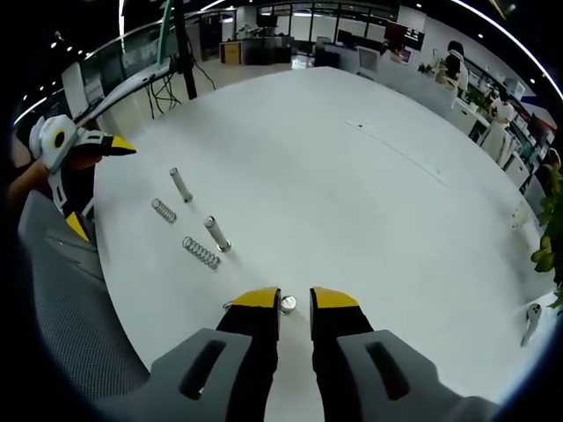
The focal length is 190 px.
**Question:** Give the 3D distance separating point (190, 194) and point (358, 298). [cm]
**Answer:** 26.0cm

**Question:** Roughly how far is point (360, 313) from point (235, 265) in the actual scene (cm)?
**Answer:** 15.5cm

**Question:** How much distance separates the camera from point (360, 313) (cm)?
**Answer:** 7.3cm

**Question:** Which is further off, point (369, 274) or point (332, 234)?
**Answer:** point (332, 234)

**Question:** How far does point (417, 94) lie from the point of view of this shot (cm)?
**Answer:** 67.3cm

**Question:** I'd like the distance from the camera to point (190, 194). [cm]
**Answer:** 24.7cm

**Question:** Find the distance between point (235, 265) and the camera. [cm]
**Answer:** 19.6cm

